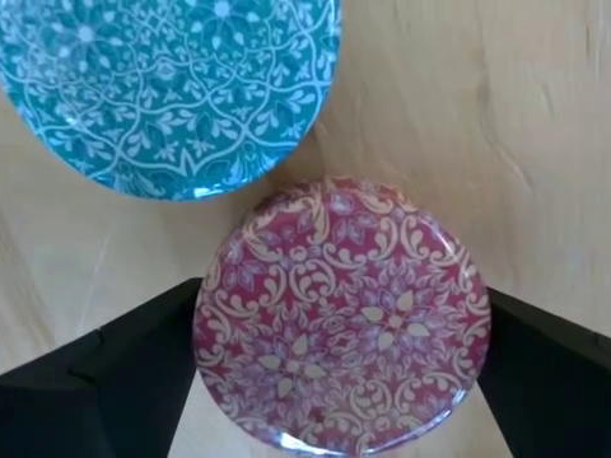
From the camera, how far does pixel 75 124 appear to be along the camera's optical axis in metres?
0.069

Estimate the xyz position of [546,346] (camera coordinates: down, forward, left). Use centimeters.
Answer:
(2.1, 7.4, -4.3)

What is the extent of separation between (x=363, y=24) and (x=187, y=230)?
2.80 inches

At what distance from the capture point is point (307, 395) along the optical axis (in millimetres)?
83

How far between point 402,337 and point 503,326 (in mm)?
22

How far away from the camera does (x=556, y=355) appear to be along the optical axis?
0.072 metres

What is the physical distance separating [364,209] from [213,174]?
0.091 ft

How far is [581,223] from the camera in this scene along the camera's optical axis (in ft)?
0.378

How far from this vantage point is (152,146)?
0.070m

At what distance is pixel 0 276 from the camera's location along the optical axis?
12.1 cm

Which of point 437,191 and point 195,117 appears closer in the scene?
point 195,117

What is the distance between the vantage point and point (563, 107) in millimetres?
107

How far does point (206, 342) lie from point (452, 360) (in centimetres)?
4.9

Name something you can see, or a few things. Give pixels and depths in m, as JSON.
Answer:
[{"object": "red patterned disc", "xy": [340, 316], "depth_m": 0.080}]

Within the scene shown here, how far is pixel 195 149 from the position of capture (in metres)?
0.071

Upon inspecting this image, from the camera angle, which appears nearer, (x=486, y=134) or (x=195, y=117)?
(x=195, y=117)

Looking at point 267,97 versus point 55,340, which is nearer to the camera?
point 267,97

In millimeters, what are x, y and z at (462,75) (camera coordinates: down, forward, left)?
(-39, 105, -40)
